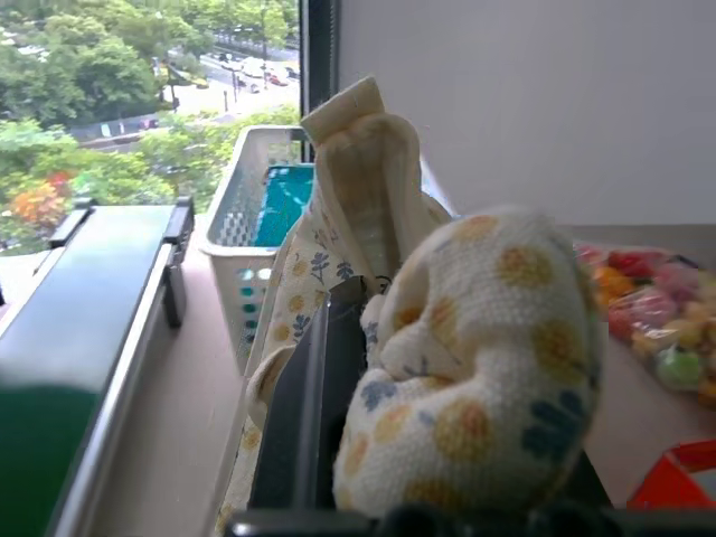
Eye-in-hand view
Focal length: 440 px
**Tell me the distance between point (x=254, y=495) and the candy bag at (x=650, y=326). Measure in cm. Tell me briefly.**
Point (x=254, y=495) and the candy bag at (x=650, y=326) are 42.0 centimeters apart.

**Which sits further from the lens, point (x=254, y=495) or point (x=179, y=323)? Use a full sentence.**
Of point (x=179, y=323) and point (x=254, y=495), the one with the larger depth is point (x=179, y=323).

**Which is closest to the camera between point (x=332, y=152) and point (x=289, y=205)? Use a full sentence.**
In this photo, of point (x=332, y=152) and point (x=289, y=205), the one closer to the camera is point (x=332, y=152).

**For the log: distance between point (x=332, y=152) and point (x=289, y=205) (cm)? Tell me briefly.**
Point (x=332, y=152) and point (x=289, y=205) sit about 32.2 centimeters from each other.

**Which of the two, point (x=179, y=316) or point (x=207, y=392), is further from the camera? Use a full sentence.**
Checking point (x=179, y=316) against point (x=207, y=392), the farther from the camera turns out to be point (x=179, y=316).

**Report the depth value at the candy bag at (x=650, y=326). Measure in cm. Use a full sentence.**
The candy bag at (x=650, y=326) is at a depth of 38.3 centimeters.

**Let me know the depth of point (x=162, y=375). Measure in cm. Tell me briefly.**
Looking through the camera, point (x=162, y=375) is about 36.5 centimeters away.

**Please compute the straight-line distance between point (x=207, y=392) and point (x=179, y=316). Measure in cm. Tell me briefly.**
The 3D distance between point (x=207, y=392) and point (x=179, y=316) comes to 10.4 centimeters.

